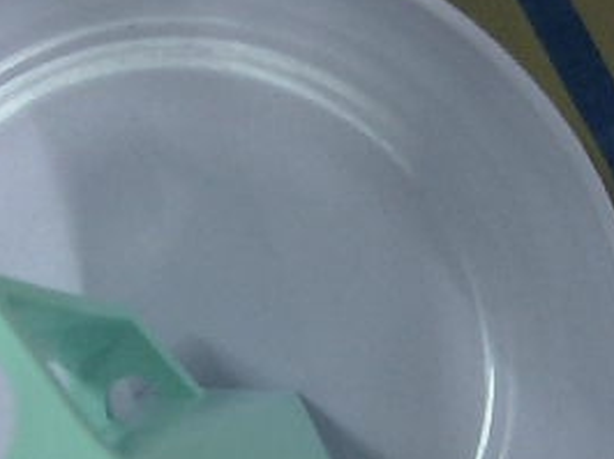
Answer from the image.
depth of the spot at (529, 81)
In camera coordinates, the spot at (529, 81) has a depth of 21.4cm.
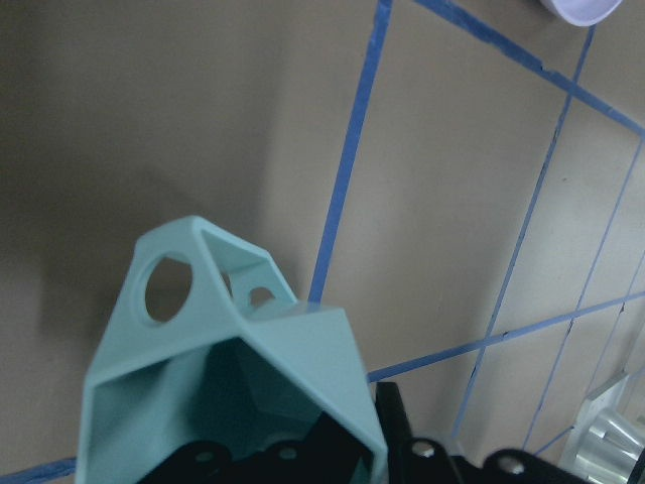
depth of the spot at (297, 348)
In camera coordinates, the spot at (297, 348) has a depth of 14.6cm.
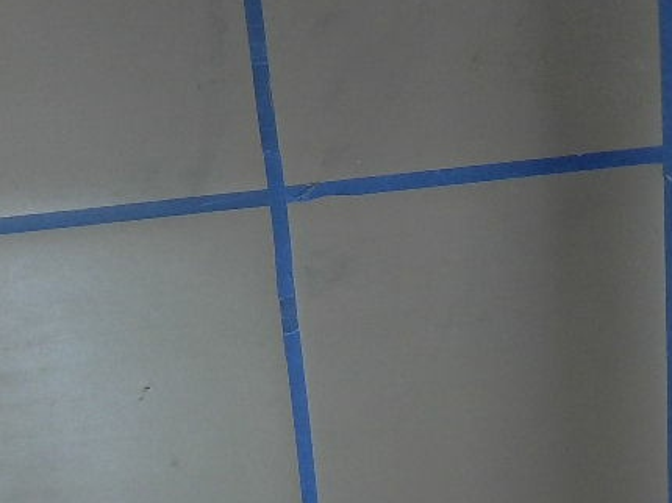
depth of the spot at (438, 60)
In camera coordinates, the spot at (438, 60) has a depth of 43.2cm.
